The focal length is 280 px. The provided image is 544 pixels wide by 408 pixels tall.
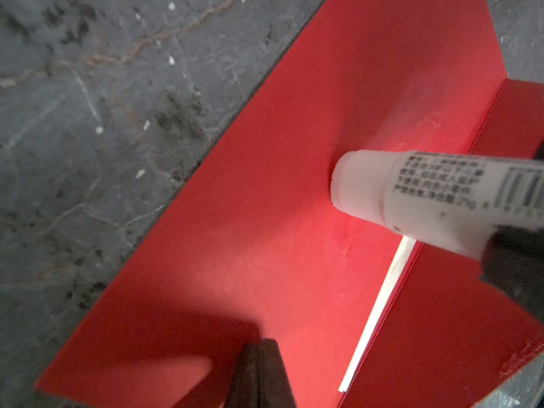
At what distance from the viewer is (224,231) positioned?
0.282 feet

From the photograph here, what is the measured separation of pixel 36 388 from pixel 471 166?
0.118 m

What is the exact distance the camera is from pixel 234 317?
0.091 metres

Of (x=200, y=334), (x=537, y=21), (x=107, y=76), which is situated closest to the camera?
(x=107, y=76)

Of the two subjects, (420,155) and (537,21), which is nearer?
(420,155)

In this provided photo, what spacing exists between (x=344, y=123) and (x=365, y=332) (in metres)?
0.086

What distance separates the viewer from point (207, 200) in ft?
0.270

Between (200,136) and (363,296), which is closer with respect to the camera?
(200,136)

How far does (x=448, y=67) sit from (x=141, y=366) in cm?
17.0

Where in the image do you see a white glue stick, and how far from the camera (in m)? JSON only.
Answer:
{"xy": [423, 196], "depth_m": 0.077}

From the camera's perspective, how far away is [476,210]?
68 millimetres

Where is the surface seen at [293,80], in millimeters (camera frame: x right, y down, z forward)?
(7, -38, 93)

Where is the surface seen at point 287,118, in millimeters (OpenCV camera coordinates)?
(5, -27, 93)

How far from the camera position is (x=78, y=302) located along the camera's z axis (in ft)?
0.224

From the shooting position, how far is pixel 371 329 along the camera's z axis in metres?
0.132

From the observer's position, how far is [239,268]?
0.296ft

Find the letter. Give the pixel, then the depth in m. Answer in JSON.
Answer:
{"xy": [376, 310], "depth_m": 0.131}

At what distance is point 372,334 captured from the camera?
13.3cm
